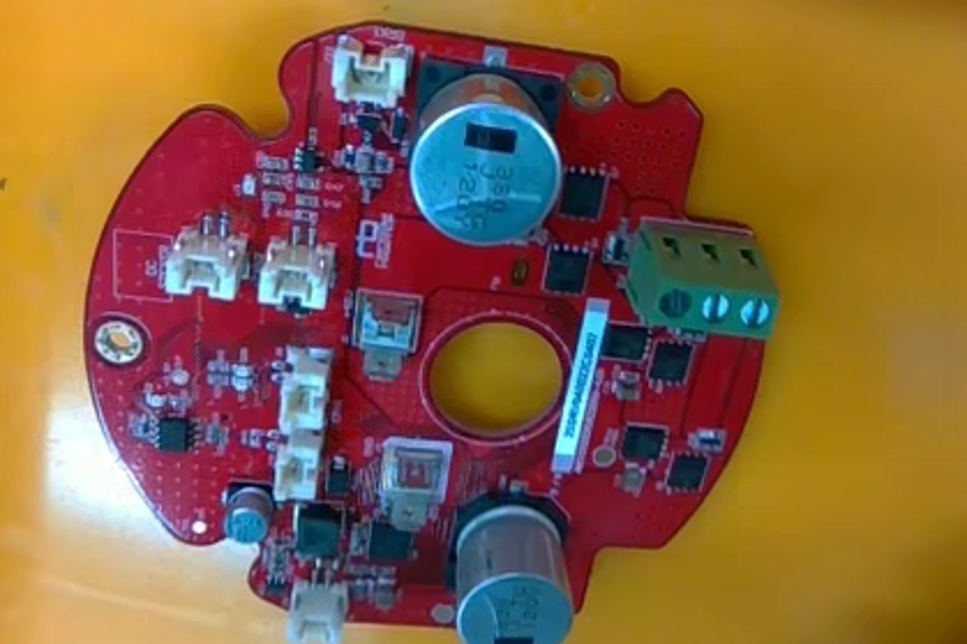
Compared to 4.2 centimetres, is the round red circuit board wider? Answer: yep
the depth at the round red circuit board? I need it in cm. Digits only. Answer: 12.4
